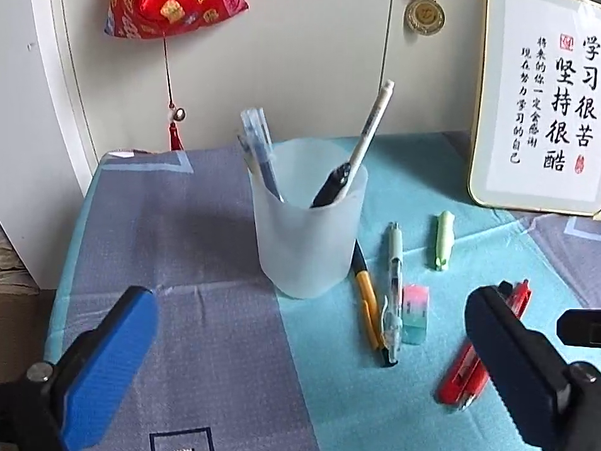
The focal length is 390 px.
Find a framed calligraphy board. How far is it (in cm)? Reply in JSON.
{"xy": [547, 130], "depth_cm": 35.2}
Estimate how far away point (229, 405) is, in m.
0.209
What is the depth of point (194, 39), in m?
0.544
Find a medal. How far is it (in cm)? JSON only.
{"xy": [424, 16], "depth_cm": 57.8}
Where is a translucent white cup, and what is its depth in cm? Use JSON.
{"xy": [305, 247], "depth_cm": 24.7}
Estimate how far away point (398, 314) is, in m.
0.259
